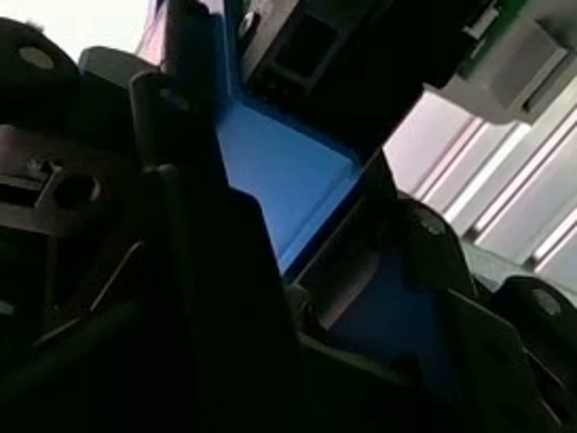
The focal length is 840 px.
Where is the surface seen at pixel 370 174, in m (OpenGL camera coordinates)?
(0.013, 0.007, -0.138)

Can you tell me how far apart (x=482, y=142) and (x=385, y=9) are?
0.957 feet

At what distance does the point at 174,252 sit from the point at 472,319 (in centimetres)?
3.8

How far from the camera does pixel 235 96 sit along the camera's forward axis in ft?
0.41

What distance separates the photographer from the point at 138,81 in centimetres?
11.5

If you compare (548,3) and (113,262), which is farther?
(548,3)

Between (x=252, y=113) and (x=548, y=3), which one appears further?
(x=548, y=3)

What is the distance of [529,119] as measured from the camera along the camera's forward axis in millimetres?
365

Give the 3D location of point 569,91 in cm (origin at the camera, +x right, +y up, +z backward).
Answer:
(12.6, 5.7, -39.1)

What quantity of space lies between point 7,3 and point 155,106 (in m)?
0.26

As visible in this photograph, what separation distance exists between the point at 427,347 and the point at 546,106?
0.28 meters

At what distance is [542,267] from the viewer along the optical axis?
452mm

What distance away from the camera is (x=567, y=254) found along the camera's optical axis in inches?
17.70

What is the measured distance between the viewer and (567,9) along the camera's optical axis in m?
0.36

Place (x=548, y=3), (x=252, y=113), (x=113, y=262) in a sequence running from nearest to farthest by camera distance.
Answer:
(x=113, y=262), (x=252, y=113), (x=548, y=3)

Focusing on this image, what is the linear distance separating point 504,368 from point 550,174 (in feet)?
1.11

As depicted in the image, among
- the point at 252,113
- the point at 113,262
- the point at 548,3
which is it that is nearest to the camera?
the point at 113,262

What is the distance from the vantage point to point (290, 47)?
12.5 cm

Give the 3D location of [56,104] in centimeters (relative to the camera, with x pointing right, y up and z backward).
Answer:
(-3.0, 1.5, -10.6)

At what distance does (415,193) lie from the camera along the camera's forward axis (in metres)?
0.42

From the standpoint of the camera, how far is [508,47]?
1.196ft

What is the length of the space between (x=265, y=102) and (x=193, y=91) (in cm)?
1.3
